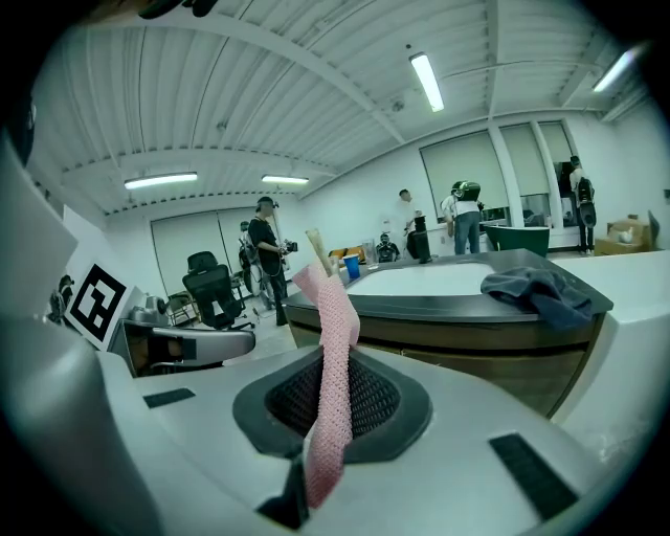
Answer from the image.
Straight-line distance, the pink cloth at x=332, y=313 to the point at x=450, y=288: 0.35 meters.
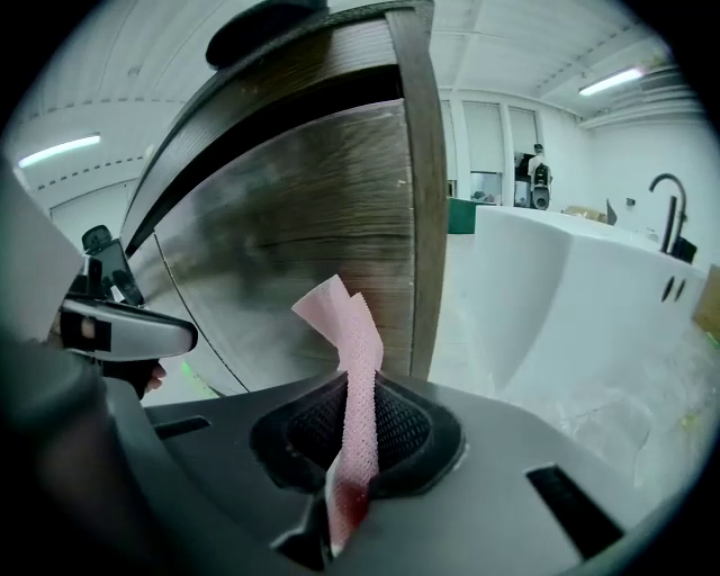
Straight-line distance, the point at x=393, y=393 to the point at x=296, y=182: 0.13 meters.
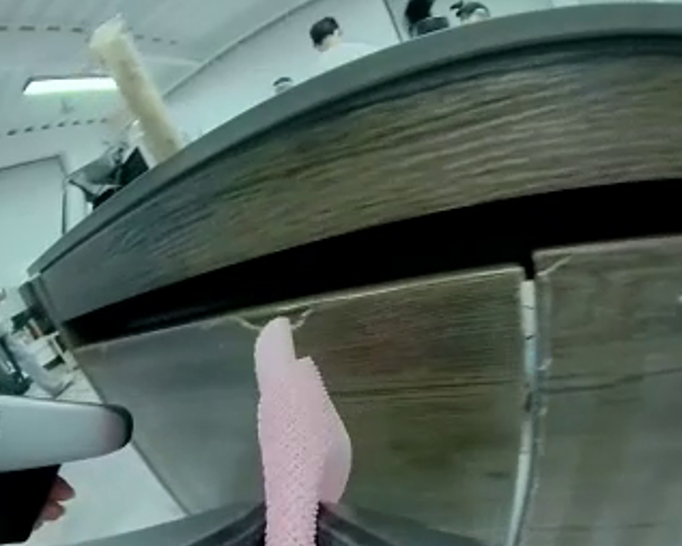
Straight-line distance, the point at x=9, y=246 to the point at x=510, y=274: 4.71 meters.
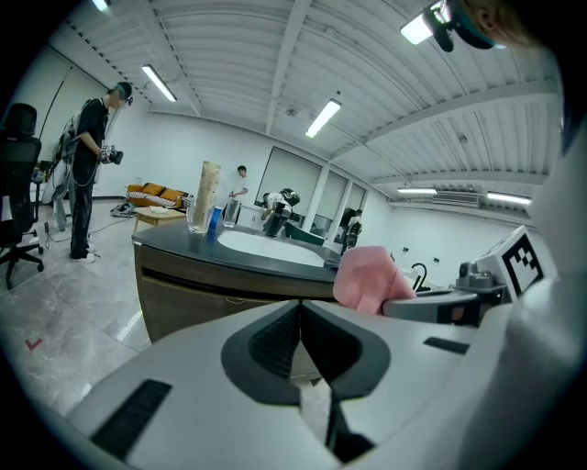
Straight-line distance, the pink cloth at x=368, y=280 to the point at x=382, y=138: 2.96 meters.
